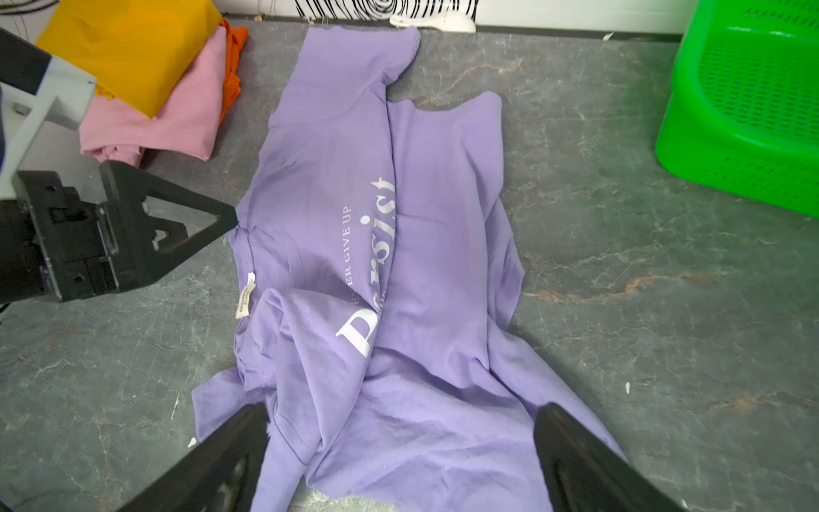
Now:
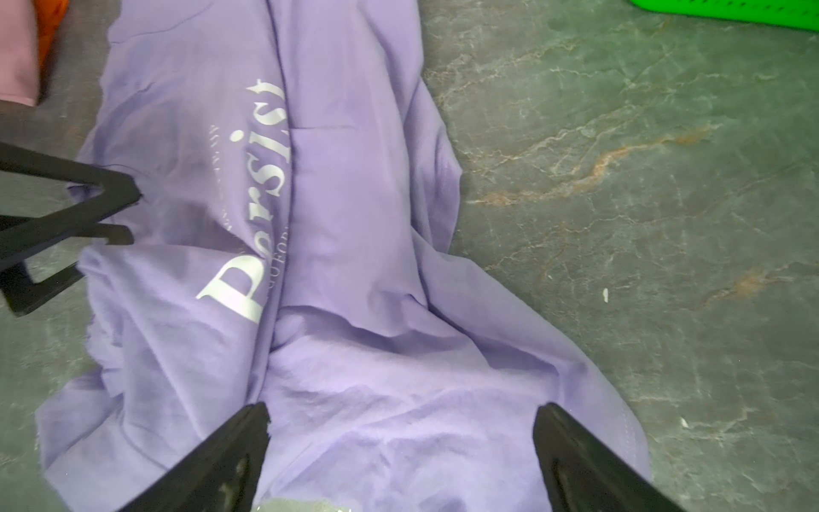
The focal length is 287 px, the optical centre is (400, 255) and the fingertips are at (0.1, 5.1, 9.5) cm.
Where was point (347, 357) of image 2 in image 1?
[429, 397]
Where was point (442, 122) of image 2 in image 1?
[511, 230]
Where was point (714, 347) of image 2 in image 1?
[712, 447]
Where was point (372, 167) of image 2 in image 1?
[458, 257]
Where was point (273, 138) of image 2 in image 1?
[386, 222]
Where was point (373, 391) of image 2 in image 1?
[444, 427]
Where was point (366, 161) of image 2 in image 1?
[454, 253]
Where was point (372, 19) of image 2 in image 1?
[469, 151]
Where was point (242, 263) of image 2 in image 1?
[364, 315]
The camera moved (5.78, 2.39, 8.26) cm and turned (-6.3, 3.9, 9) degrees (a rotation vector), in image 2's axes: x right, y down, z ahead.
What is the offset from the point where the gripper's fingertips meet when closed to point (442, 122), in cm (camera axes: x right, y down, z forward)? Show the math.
In image 1: (511, 230)
Lens distortion: small, but non-square pixels can throw off triangulation
Depth by eye: about 22.4 cm
Right of the camera: about 3.3 cm
Down from the camera: about -9.7 cm
From the fingertips = (right, down, depth) - fingertips = (3.3, -9.7, 22.4) - (0.1, 5.1, 9.5) = (3.2, -14.8, 12.9) cm
Is that point where the fingertips would close? no
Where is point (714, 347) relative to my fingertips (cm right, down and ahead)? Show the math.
In image 1: (712, 447)
Lens distortion: small
Without the rotation = (712, 447) rotated by (6.3, -3.9, -9) degrees = (678, 351)
Parallax in x = 678 - 714 = -36 px
Pixels from centre = 678 - 400 = 278 px
Depth = (focal length * move right - pixels from centre * move ahead) / parallax = (287 * 5.78 - 278 * 8.26) / (-36) = (1658.86 - 2296.28) / (-36) = -637.42 / (-36) = 17.7 cm
Right of the camera: about 19.4 cm
Down from the camera: about 5.4 cm
From the fingertips = (right, down, depth) - fingertips = (19.4, 5.4, 17.7) - (0.1, 5.1, 9.5) = (19.3, 0.3, 8.2) cm
Is that point where the fingertips would close? no
